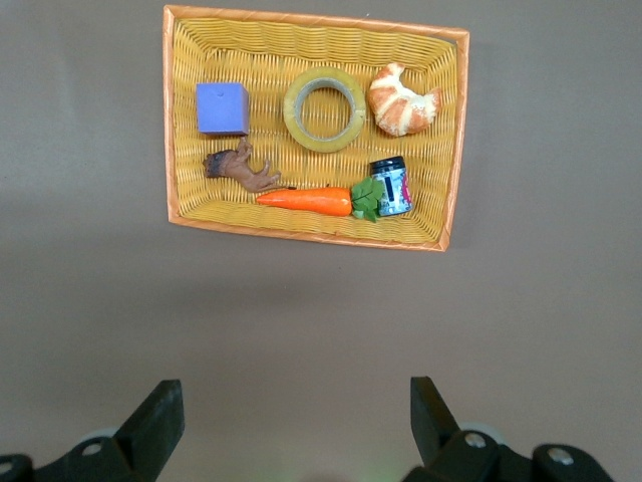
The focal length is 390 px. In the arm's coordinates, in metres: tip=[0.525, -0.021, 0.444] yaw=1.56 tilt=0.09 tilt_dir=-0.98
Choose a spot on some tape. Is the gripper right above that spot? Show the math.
Tape: pixel (322, 77)
Spot straight below the gripper: (333, 238)
Offset right in the picture ≈ -0.013 m
Offset up in the picture ≈ 0.215 m
Picture right, in the arm's axes = (cos(yaw), sin(yaw)) = (cos(1.56), sin(1.56)) = (0.011, 1.000)
Picture up, in the arm's axes = (-sin(yaw), cos(yaw)) = (-1.000, 0.011)
Move = offset right · picture right + offset up · picture up = -0.013 · (0.011, 1.000) + 0.215 · (-1.000, 0.011) = (-0.215, -0.011) m
New position = tip + move = (0.525, -0.021) + (-0.215, -0.011) = (0.310, -0.032) m
Length of the move = √((-0.215)² + (-0.011)²) = 0.215 m
Lined up (within 0.02 m)? 0.215 ≥ 0.02, so no
